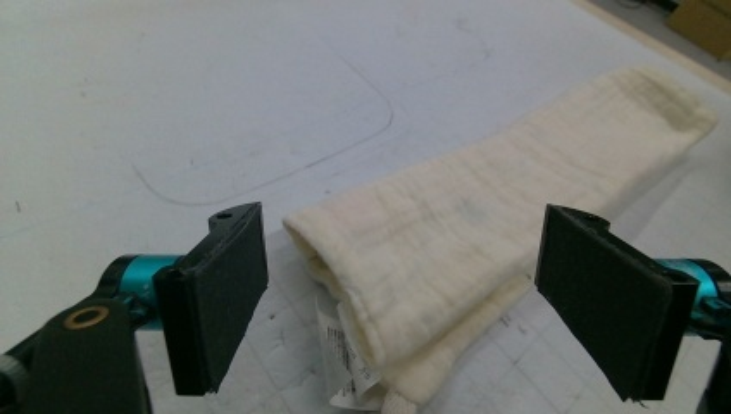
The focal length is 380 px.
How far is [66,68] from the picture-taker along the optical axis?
0.652 feet

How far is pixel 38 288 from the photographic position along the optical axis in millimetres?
131

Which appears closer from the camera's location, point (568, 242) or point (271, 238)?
point (568, 242)

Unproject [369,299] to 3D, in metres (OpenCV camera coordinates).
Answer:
(0.001, 0.031, 0.127)

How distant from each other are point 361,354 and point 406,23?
273mm

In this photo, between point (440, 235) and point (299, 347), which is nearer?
point (299, 347)

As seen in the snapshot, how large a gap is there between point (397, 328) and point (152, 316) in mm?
79

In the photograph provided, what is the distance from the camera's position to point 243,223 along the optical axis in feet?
0.29

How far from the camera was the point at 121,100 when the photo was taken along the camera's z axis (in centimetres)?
19.2

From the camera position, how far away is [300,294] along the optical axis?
150mm

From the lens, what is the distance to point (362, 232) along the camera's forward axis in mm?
146

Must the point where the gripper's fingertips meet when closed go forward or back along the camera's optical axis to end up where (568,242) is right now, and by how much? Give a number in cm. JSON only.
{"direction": "back", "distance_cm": 2.4}

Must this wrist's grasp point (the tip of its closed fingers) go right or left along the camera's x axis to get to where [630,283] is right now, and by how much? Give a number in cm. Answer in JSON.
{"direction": "right", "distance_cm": 4.0}

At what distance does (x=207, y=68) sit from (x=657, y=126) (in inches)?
11.77

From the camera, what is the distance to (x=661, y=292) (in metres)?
0.06

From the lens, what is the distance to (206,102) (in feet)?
0.67

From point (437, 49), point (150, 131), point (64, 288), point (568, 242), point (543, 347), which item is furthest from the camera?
point (437, 49)

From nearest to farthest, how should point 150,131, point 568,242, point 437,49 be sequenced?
point 568,242
point 150,131
point 437,49

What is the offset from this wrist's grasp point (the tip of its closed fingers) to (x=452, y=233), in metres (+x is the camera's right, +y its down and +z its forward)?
(0.028, 0.004, 0.049)

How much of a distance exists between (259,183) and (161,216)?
0.145 ft

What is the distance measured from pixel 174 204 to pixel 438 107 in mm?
167

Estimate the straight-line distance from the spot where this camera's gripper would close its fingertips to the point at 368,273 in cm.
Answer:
2.7

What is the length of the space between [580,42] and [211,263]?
1.340 ft

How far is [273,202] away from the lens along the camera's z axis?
0.17 metres

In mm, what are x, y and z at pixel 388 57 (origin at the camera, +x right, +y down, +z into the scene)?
(17, -108, 270)

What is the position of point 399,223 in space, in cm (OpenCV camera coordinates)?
(1.4, 0.7, 15.8)

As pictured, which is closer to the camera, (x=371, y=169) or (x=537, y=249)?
(x=537, y=249)
